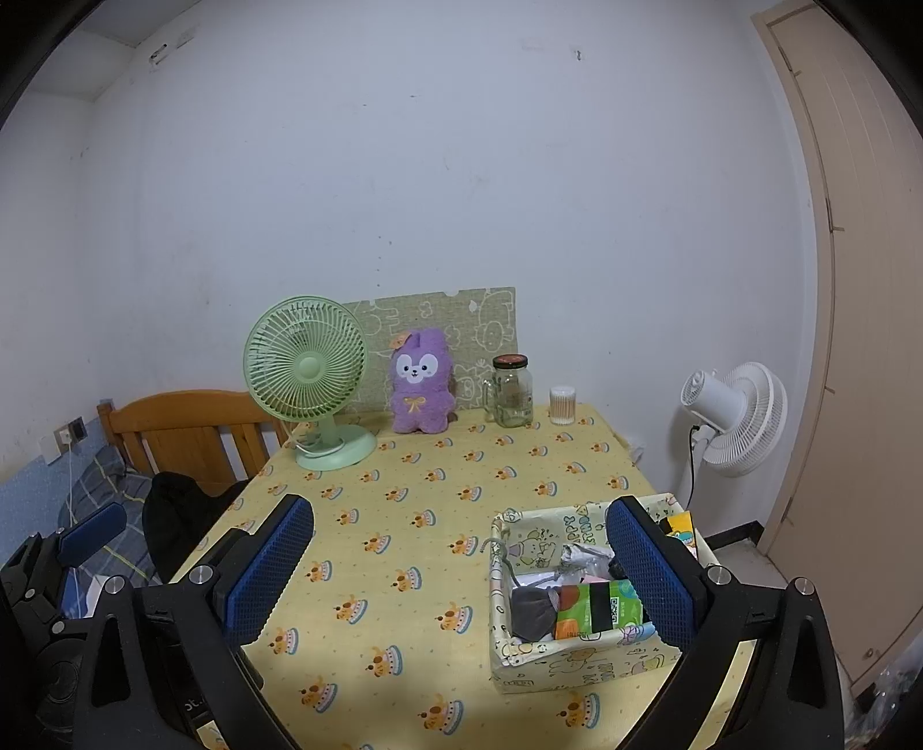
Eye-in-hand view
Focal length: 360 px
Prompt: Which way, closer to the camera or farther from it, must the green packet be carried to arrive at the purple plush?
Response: Farther.

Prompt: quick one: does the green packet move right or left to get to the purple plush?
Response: Left.

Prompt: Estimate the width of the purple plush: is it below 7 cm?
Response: Nope.

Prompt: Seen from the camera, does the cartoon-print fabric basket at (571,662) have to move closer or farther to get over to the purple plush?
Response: Farther.

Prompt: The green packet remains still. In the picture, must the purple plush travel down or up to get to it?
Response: Down.

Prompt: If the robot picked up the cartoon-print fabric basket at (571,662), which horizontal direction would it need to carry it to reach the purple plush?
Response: Left.

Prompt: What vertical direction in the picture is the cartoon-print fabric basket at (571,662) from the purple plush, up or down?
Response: Down.

